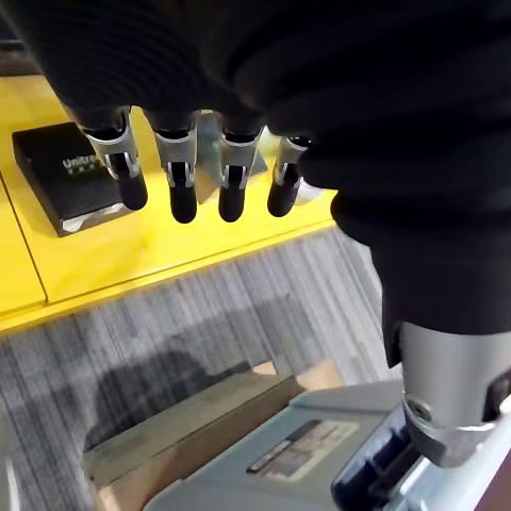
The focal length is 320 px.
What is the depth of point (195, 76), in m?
0.070
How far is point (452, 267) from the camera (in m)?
0.056
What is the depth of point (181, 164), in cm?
13.8
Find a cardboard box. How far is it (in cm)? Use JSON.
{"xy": [163, 449], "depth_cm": 42.1}
